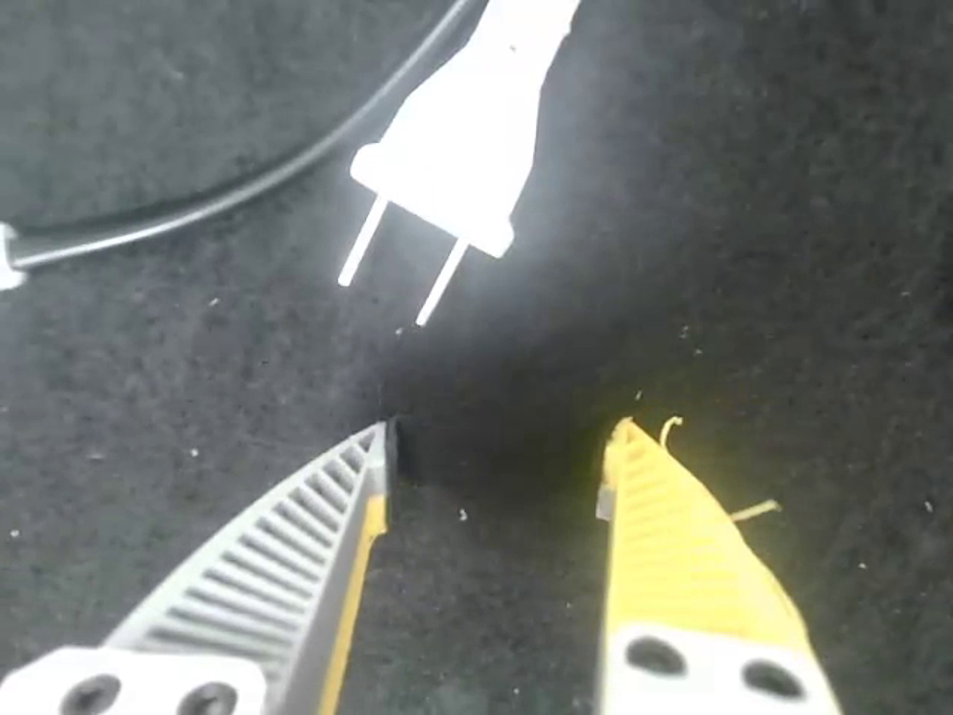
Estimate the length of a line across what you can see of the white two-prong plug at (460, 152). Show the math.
Real size ≈ 2.0 cm
Edges: (385, 131), (528, 171)
Apparent size = √((528 − 385)² + (171 − 131)²) = 148 px
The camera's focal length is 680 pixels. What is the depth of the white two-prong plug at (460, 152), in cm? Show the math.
Depth = focal length × real size ÷ apparent size = 680 × 2.0 ÷ 148 = 9.2 cm
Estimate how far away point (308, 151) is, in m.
0.098
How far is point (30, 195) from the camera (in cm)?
10.0
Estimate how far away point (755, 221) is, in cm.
10.4
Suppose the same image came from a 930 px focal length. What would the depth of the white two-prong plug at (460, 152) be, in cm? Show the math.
Depth = focal length × real size ÷ apparent size = 930 × 2.0 ÷ 148 = 12.6 cm
